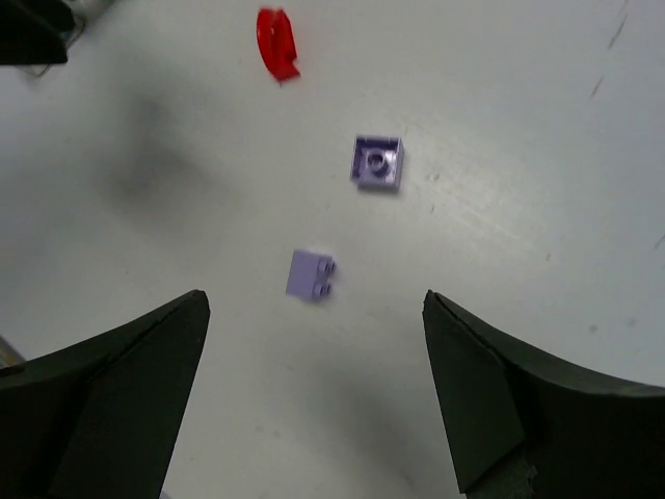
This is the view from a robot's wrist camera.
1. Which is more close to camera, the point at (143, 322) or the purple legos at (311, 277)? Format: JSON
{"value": "point at (143, 322)"}
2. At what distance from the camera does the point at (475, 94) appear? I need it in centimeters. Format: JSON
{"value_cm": 28.2}
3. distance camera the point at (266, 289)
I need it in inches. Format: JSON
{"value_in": 12.6}
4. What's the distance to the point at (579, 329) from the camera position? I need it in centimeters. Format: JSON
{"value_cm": 26.0}
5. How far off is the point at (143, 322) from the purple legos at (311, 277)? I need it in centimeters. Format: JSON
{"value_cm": 17.3}
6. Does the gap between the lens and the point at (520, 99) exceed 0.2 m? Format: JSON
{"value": true}
